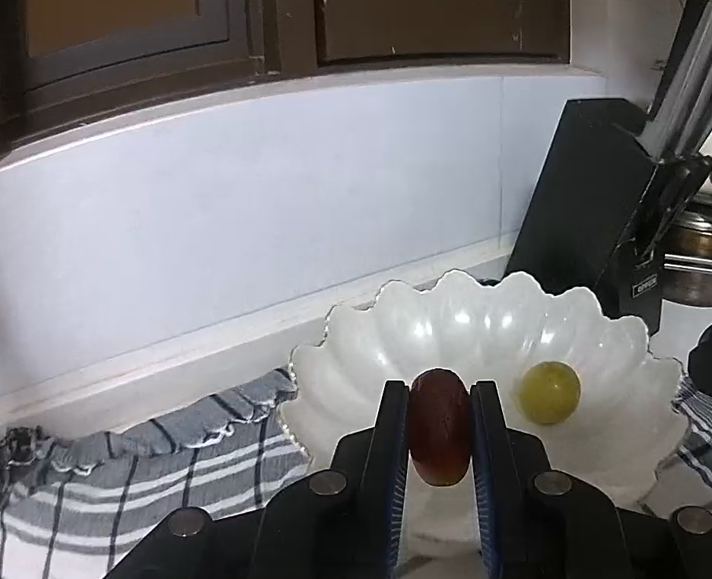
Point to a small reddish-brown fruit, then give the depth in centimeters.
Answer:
(438, 427), 11.1 centimeters

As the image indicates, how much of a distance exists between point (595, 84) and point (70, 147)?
58.3cm

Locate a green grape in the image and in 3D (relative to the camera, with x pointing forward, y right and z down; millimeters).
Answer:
(550,393), at (319, 142, 79)

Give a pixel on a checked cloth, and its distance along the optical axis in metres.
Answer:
(87, 488), 0.322 metres

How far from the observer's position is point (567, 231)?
401 mm

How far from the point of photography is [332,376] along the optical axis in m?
0.370

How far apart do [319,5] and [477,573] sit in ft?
1.620

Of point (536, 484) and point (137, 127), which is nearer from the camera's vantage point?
point (536, 484)

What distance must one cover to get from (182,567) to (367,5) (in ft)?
1.597

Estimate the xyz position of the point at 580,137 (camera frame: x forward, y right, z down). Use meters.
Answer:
(0.350, 0.188, -0.131)

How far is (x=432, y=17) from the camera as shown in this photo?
1.473ft

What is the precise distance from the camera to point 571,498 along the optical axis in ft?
0.212

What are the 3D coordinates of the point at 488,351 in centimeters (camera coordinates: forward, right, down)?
(41.2, 12.0, 5.8)

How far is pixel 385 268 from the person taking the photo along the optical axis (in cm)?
48.0

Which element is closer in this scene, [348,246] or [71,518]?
[71,518]

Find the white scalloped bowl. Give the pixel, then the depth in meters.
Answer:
(368,336), 0.409 meters

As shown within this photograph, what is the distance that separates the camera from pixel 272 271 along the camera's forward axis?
427 millimetres

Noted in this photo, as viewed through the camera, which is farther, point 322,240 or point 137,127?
point 322,240

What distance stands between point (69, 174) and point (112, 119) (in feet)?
0.207

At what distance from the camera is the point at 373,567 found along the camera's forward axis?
61mm

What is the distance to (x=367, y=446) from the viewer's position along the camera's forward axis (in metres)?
0.092
